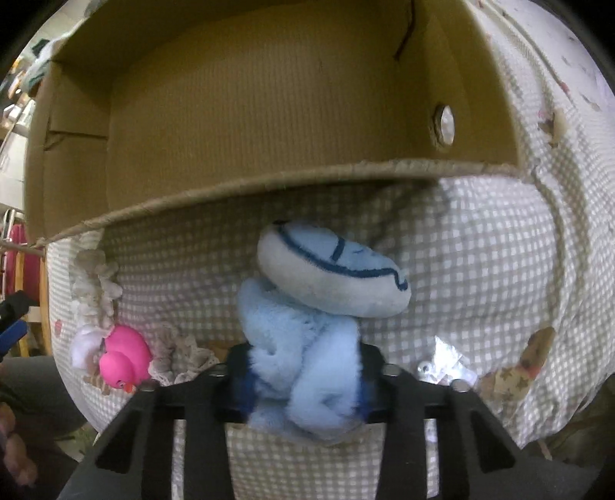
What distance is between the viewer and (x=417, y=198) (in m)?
0.099

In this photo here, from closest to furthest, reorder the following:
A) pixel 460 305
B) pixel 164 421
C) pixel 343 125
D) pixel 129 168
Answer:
pixel 164 421 < pixel 460 305 < pixel 343 125 < pixel 129 168

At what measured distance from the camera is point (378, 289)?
0.081 m

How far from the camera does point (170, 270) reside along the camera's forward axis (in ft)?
0.397

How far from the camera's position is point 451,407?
0.058m

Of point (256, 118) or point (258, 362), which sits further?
point (256, 118)

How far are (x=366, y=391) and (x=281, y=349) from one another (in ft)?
0.117

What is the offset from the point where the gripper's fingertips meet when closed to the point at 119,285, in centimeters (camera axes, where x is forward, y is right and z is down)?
(0.0, -13.3, -2.3)

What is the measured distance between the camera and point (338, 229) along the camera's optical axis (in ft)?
0.342

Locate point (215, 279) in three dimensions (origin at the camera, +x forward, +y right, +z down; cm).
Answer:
(11.5, -4.6, 0.7)

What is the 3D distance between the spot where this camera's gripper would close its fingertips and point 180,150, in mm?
145

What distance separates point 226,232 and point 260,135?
62 millimetres

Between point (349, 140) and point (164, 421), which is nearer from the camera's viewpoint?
point (164, 421)

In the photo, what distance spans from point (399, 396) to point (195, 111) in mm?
195

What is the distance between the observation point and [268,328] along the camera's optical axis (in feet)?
0.293

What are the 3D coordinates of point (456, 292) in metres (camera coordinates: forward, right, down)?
(0.094, 0.070, 0.012)

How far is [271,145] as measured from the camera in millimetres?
123

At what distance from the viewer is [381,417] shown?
69mm

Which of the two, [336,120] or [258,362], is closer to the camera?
[258,362]

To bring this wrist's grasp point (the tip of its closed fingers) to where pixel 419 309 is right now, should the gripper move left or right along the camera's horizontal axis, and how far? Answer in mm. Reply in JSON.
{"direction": "right", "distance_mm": 51}

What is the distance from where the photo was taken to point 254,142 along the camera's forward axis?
12.4 centimetres

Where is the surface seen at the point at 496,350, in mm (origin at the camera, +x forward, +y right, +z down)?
(88, 100, 44)

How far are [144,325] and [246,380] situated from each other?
0.313 feet

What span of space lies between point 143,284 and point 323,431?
13.3 cm

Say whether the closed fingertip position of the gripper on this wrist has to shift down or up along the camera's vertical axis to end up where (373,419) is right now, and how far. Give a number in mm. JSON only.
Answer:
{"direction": "down", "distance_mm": 18}

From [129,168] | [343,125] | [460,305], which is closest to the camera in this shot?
[460,305]

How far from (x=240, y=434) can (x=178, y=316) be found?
3.02 inches
